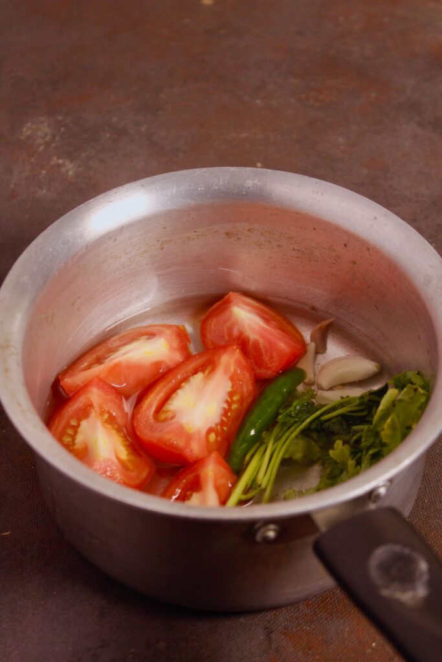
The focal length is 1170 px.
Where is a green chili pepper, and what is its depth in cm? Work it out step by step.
Position in the image: (263, 414)
Edges: (228, 463), (295, 368)
Apparent span = sqrt((295 - 228)^2 + (463 - 368)^2) = 116 px
Real span ≈ 4.6 cm
Distance from the camera = focal length * real span / apparent span = 1170 * 4.6 / 116 = 46.4 cm
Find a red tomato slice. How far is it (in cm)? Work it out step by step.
Position in the image: (130, 359)
Edges: (59, 383), (189, 339)
Apparent span = sqrt((189 - 59)^2 + (383 - 339)^2) = 137 px
Real span ≈ 5.6 cm
Distance from the camera = focal length * real span / apparent span = 1170 * 5.6 / 137 = 47.8 cm
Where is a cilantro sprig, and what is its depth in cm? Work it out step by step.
Position in the image: (334, 436)
Edges: (226, 503), (427, 392)
Apparent span = sqrt((427 - 226)^2 + (503 - 392)^2) = 230 px
Real span ≈ 8.8 cm
Distance from the camera = focal length * real span / apparent span = 1170 * 8.8 / 230 = 44.8 cm
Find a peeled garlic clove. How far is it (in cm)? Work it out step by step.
Position in the image: (345, 370)
Edges: (318, 378), (378, 363)
Apparent span = sqrt((378 - 318)^2 + (378 - 363)^2) = 62 px
Real span ≈ 2.6 cm
Distance from the camera = focal length * real span / apparent span = 1170 * 2.6 / 62 = 49.1 cm
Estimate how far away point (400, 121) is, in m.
0.647
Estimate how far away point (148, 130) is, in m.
0.638
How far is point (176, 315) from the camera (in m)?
0.521
